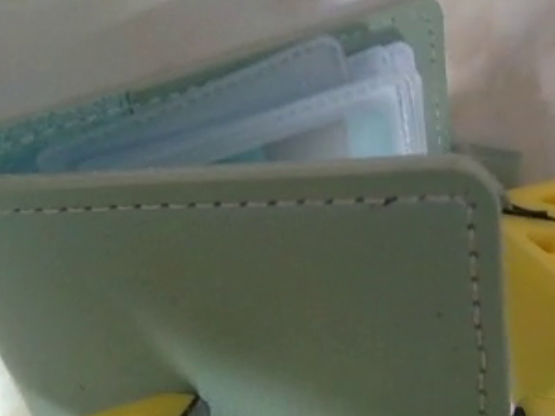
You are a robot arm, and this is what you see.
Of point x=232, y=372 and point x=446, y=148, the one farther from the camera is point x=446, y=148.
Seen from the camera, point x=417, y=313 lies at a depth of 7.8 centimeters.
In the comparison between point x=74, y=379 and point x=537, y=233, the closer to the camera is point x=74, y=379.
